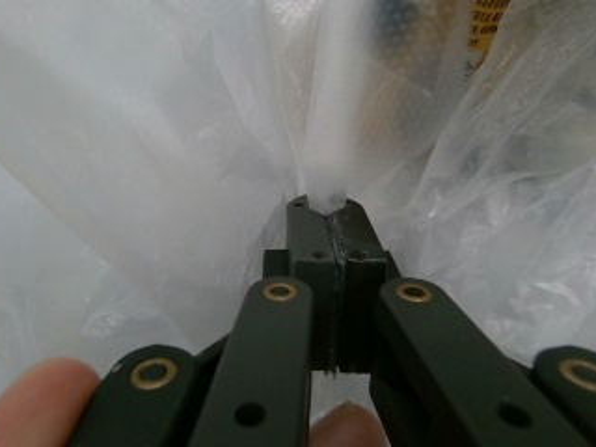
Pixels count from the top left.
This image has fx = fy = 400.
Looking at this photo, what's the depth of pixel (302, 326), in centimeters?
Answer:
I'd say 6.7 centimeters.
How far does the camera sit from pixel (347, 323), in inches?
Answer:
Around 3.4 inches.
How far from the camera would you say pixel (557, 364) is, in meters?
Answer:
It's roughly 0.062 meters from the lens.
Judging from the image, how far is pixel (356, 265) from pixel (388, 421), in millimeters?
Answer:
Estimated: 30 millimeters.
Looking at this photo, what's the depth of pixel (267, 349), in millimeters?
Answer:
Around 61 millimeters.
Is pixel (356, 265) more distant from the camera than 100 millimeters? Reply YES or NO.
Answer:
NO
